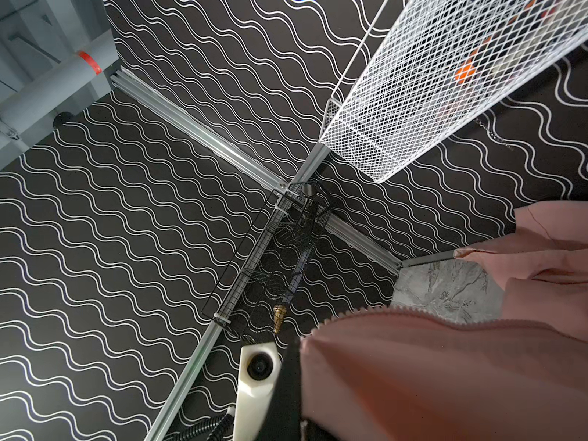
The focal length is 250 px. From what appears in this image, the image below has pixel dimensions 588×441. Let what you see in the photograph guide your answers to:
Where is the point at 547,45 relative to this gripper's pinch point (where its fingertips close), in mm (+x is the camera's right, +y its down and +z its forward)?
(171, -161, 64)

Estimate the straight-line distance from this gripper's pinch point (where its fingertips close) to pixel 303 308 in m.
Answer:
0.607

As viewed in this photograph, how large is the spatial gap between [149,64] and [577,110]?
2.687ft

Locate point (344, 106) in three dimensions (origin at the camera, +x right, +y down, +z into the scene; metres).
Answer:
(0.057, -0.121, 0.273)

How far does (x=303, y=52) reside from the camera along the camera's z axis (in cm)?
41.4

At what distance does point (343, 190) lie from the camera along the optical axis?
0.649 m

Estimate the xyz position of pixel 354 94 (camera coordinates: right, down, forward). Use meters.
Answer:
(0.064, -0.126, 0.258)

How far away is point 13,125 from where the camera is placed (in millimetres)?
1645

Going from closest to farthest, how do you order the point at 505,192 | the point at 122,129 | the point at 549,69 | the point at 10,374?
1. the point at 549,69
2. the point at 505,192
3. the point at 10,374
4. the point at 122,129

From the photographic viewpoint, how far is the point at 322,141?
1.100 feet

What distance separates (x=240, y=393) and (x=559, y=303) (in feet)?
1.183

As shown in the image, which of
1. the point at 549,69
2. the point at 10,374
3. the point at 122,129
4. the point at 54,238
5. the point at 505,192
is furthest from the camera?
the point at 122,129

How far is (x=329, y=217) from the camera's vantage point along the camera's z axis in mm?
745

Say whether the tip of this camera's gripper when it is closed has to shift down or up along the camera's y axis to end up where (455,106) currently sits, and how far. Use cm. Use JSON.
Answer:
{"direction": "up", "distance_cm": 14.9}

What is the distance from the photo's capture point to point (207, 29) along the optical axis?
0.471m

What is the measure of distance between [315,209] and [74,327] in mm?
554

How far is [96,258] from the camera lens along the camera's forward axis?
0.558 meters

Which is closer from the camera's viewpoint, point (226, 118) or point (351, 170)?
point (351, 170)

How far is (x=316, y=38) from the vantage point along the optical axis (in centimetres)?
38.4

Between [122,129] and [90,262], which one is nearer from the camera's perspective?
[90,262]

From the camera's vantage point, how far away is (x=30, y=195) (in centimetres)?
55.1

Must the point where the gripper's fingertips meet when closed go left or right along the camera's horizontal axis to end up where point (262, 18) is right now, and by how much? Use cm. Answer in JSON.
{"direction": "left", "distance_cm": 5.3}

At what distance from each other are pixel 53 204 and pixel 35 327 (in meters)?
0.238

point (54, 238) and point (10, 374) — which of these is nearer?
point (10, 374)

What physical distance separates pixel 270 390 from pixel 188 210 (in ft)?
1.767

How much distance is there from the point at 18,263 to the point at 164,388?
376 millimetres

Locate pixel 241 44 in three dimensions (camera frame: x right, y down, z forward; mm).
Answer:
(-98, -310, 459)
